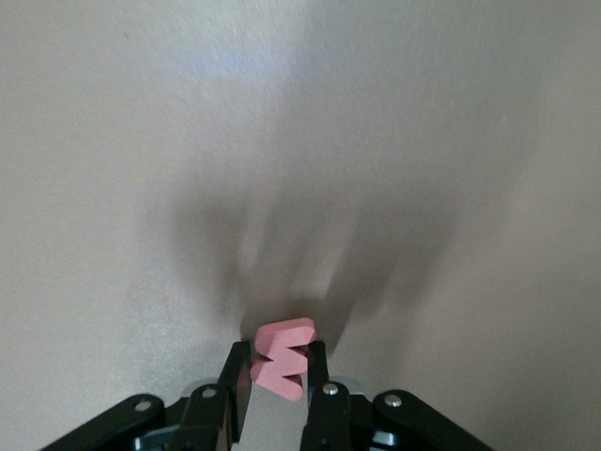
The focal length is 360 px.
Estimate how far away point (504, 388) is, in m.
0.178
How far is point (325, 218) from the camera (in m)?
0.152
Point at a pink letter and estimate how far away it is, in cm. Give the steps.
Position in the image: (284, 358)
Edges: (273, 391), (288, 320)
Span in the image = sqrt((288 - 273)^2 + (391 - 320)^2) = 73 px
Real span: about 3.1 cm
Depth = focal length * real span / span in the image = 360 * 3.1 / 73 = 15.3 cm
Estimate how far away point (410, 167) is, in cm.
15.0
